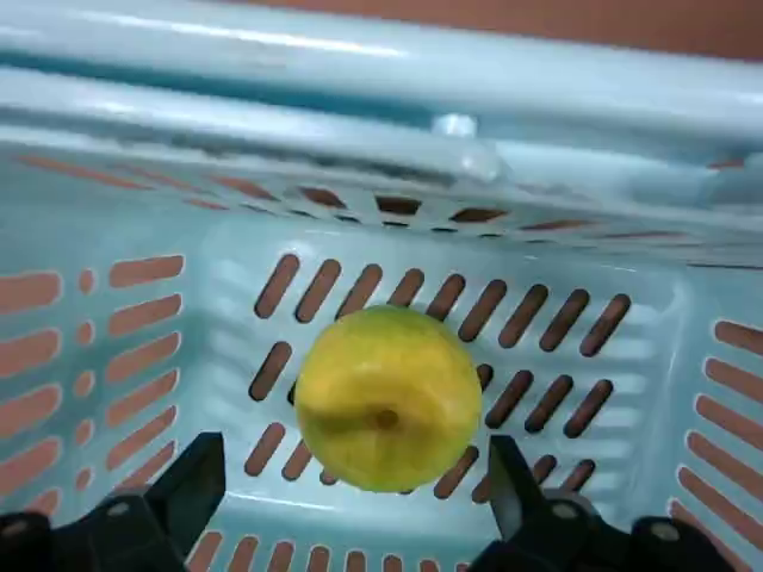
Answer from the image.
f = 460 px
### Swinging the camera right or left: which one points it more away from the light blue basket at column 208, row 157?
right

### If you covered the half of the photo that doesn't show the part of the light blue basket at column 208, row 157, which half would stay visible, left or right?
left

